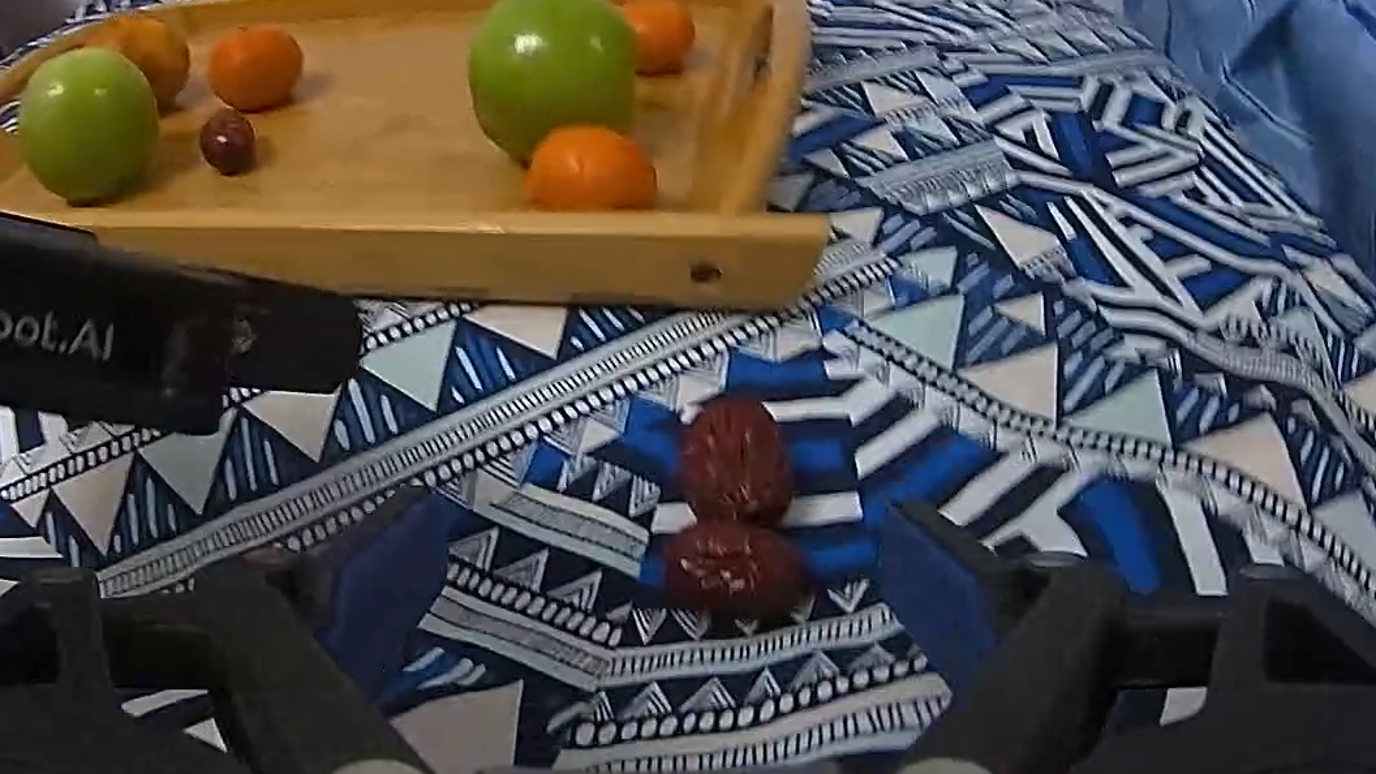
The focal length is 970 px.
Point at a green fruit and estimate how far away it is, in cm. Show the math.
Location: (549, 55)
Opposite edges: (470, 91), (634, 42)
Apparent size = sqrt((634 - 470)**2 + (91 - 42)**2) = 171 px
Physical size ~ 5.5 cm
Depth = focal length * physical size / apparent size = 970 * 5.5 / 171 = 31.2 cm
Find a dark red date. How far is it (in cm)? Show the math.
Location: (730, 461)
Opposite edges: (678, 459), (788, 459)
Apparent size = 788 - 678 = 110 px
Physical size ~ 2.3 cm
Depth = focal length * physical size / apparent size = 970 * 2.3 / 110 = 20.3 cm
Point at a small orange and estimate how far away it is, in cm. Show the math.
Location: (585, 167)
Opposite edges: (527, 168), (653, 168)
Apparent size = 653 - 527 = 126 px
Physical size ~ 3.6 cm
Depth = focal length * physical size / apparent size = 970 * 3.6 / 126 = 27.7 cm
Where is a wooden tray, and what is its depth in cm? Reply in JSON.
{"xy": [375, 185], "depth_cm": 31.8}
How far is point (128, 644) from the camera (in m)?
0.074
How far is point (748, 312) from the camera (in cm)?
26.7
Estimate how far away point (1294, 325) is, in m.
0.252
